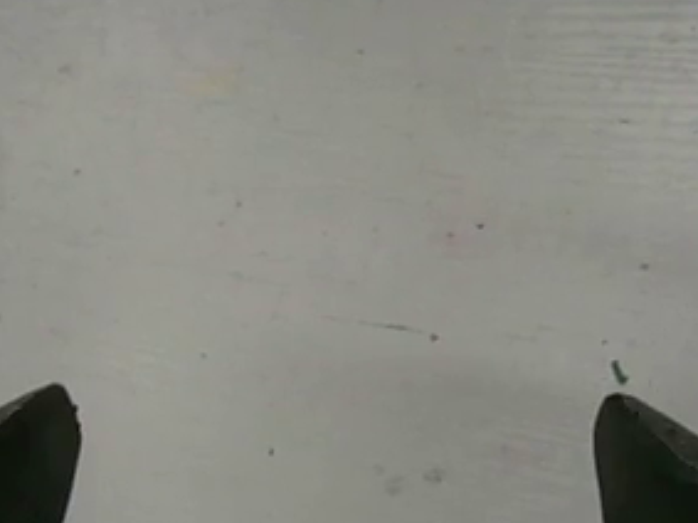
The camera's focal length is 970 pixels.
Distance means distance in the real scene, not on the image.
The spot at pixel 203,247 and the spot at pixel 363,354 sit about 7.2 cm from each other.
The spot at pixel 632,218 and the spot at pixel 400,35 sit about 9.6 cm from each other.
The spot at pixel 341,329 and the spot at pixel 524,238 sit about 7.2 cm from each other.
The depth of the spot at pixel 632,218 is 29.9 cm.
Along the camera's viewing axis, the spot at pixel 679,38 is 28.9 cm out.
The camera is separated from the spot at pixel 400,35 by 32.2 cm.
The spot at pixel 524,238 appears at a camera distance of 31.2 cm.
